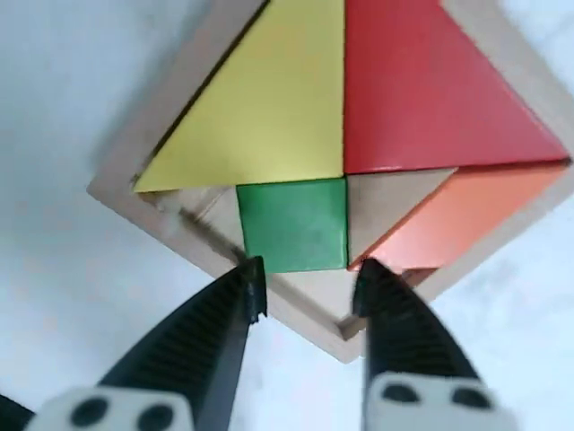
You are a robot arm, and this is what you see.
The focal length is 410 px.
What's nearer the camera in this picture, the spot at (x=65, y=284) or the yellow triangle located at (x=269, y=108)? The yellow triangle located at (x=269, y=108)
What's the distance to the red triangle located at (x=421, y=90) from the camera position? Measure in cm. 13.4 centimetres
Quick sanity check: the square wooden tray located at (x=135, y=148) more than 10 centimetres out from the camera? Yes
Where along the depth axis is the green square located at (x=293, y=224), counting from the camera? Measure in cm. 15.5 centimetres
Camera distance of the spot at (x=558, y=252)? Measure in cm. 16.3 centimetres
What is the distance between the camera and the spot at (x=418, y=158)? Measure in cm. 14.4 centimetres
